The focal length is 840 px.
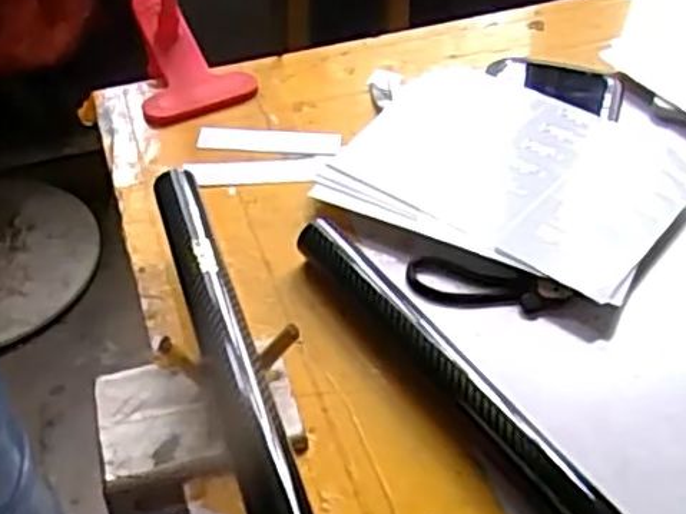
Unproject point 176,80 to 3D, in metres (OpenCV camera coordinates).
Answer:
(-0.107, -0.114, 0.529)

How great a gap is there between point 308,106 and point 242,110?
41 millimetres

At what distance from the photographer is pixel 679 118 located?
49.8 centimetres

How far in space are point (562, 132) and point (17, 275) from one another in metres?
1.074

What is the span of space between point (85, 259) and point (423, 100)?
100.3 cm

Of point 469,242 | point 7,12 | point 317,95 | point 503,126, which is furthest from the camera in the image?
point 7,12

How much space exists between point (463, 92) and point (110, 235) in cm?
108.7

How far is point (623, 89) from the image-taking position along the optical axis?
512 mm

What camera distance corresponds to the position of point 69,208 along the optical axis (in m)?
1.451

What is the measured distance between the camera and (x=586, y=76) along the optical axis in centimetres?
51.4

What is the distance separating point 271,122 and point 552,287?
201mm

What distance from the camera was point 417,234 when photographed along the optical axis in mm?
423

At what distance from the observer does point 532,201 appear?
43.2 cm

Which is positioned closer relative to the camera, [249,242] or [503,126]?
[249,242]

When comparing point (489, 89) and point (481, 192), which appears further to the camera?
point (489, 89)

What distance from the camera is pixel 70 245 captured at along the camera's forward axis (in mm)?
1395

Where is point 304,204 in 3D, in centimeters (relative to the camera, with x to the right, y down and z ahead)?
(-2.1, -2.9, 44.7)

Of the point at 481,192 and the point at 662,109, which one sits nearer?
the point at 481,192

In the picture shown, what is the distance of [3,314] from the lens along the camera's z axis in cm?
129.9

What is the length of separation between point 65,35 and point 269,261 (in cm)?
112.2

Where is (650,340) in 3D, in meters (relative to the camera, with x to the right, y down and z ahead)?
(0.139, 0.037, 0.392)

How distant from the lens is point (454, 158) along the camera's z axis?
465mm

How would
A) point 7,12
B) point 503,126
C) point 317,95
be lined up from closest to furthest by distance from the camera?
point 503,126 < point 317,95 < point 7,12
